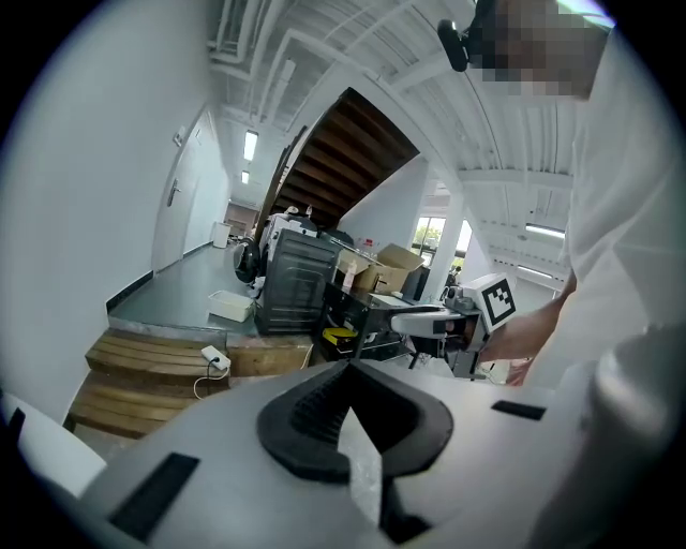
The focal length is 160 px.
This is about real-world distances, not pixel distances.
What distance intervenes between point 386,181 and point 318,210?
51.35 inches

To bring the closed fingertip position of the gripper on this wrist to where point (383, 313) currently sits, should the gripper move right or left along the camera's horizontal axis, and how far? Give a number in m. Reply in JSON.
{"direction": "right", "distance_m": 0.211}

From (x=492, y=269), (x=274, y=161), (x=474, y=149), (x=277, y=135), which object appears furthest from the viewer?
(x=492, y=269)

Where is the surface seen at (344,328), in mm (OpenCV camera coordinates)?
(-1, 495, 1466)

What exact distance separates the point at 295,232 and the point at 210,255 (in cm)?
317.7

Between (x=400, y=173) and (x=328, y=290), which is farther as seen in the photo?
(x=400, y=173)

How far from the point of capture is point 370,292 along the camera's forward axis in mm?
1324

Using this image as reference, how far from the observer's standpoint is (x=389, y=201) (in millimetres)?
2191

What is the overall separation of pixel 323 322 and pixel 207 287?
148.2 centimetres

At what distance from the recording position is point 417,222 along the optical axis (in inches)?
75.39

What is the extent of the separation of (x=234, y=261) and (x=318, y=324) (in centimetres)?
120.8

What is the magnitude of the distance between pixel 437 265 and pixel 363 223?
1.354 meters

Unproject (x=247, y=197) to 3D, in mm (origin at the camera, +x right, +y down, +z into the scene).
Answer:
(-3139, -2507, 4459)

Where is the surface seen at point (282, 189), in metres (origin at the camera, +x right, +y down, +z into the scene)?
(-0.988, -1.374, 2.302)

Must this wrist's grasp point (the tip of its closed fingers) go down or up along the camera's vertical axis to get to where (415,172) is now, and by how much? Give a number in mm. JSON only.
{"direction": "up", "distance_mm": 1471}

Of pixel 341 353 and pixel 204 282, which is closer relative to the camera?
pixel 341 353

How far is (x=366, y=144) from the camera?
1704 millimetres

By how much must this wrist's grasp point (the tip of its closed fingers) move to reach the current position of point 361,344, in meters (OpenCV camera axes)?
(0.089, 0.342, 0.772)

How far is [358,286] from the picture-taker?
57.20 inches

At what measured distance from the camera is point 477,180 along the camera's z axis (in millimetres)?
1704

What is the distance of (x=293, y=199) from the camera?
2.623 m

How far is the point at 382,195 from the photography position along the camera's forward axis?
2.299 m

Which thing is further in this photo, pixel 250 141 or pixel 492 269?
pixel 492 269

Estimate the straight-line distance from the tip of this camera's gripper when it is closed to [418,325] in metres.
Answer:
0.137

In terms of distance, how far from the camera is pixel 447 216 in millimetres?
2196

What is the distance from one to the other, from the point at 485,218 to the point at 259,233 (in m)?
4.544

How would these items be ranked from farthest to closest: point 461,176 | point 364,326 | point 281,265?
point 461,176, point 281,265, point 364,326
